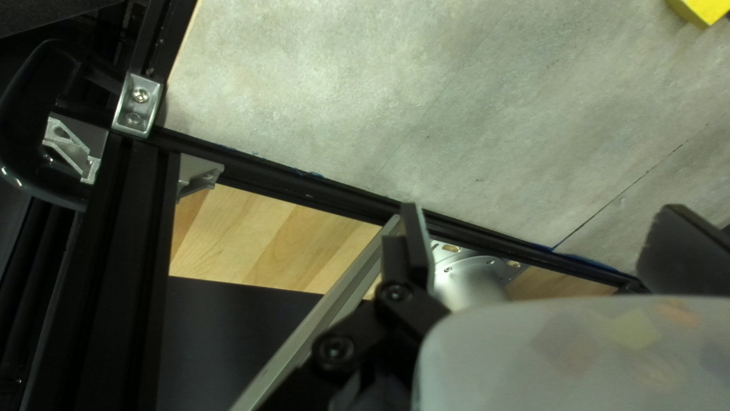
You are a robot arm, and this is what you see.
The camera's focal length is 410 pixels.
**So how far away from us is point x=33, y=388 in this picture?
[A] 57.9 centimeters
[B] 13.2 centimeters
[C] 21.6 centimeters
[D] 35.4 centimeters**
B

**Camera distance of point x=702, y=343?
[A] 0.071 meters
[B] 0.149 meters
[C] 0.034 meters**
A

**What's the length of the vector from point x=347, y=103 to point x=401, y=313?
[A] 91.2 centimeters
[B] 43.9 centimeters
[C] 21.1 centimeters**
C

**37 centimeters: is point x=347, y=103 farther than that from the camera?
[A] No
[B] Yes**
A

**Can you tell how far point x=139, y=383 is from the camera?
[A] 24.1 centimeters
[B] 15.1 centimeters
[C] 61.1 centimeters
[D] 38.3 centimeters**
B

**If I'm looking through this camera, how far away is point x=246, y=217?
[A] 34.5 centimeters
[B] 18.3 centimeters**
A

